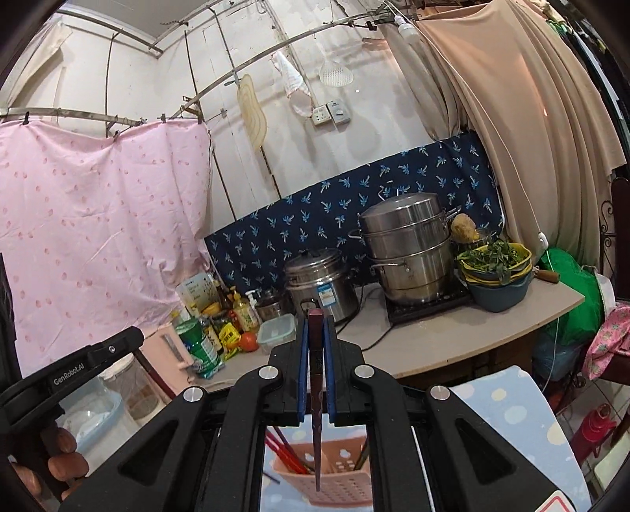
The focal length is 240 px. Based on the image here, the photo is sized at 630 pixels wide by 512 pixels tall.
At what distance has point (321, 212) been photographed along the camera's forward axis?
1062 mm

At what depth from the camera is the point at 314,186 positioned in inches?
40.75

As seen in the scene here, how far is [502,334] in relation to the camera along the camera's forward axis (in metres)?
0.47

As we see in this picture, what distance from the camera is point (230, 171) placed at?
3.966 ft

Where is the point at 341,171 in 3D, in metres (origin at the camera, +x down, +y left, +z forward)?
(-0.450, -0.117, 1.109)

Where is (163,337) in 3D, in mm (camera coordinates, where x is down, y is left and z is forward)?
(230, 485, 636)

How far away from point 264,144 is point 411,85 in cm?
81.0

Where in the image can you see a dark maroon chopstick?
[315, 394]

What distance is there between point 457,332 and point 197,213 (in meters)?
1.25

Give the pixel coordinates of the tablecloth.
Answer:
[508,413]

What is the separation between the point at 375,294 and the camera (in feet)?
3.42

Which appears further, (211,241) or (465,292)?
(211,241)

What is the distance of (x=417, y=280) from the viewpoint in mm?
683

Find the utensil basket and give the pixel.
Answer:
[328,473]

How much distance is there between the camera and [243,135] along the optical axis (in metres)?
1.14

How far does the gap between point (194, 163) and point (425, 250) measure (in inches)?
45.75

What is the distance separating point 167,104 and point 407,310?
177.1cm

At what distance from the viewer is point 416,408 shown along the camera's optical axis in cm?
6.4

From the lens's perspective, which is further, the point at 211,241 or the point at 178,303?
the point at 211,241
